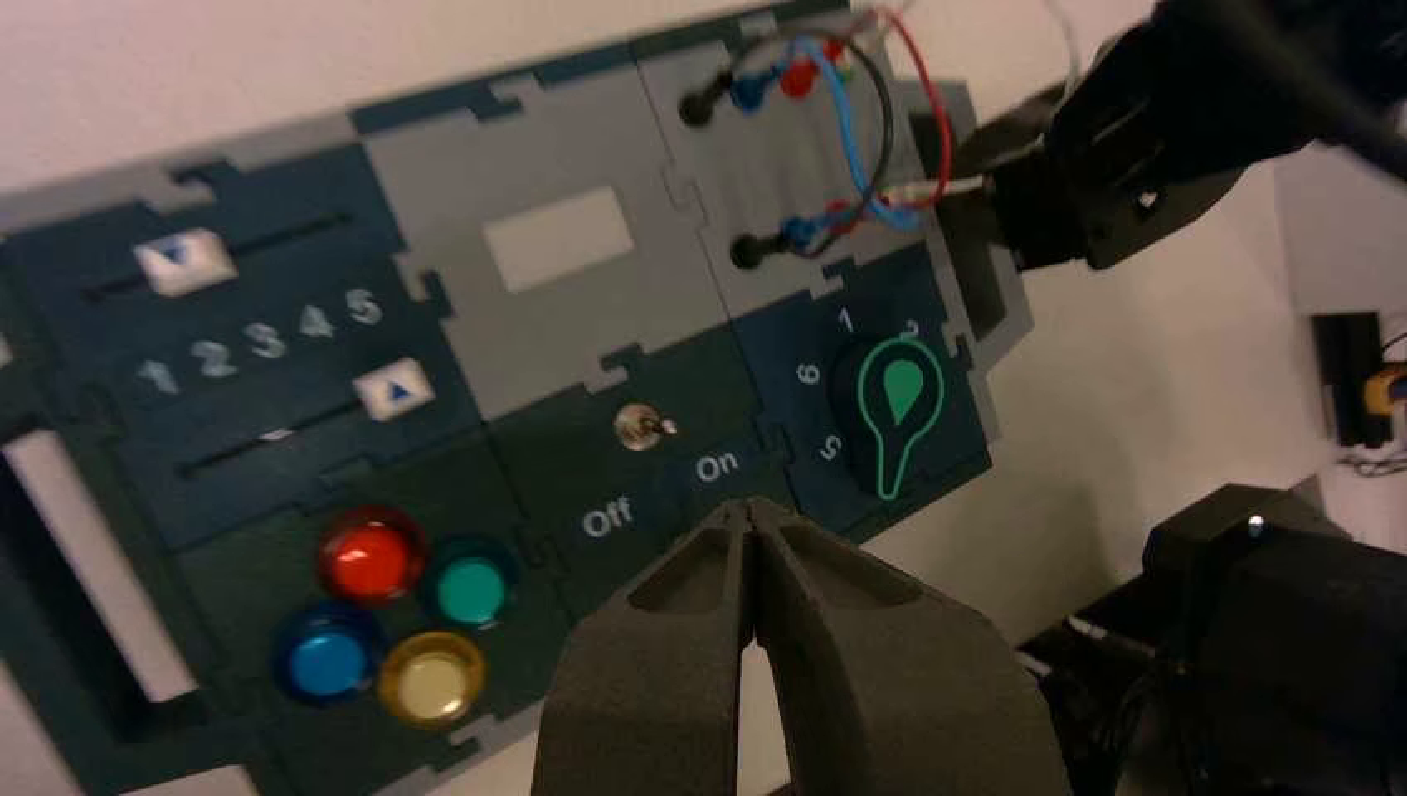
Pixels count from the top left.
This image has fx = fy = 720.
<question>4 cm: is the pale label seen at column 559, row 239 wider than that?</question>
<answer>nope</answer>
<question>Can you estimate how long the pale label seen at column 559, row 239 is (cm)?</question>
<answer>4.8 cm</answer>
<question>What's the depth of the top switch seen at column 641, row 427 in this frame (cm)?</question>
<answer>26.5 cm</answer>
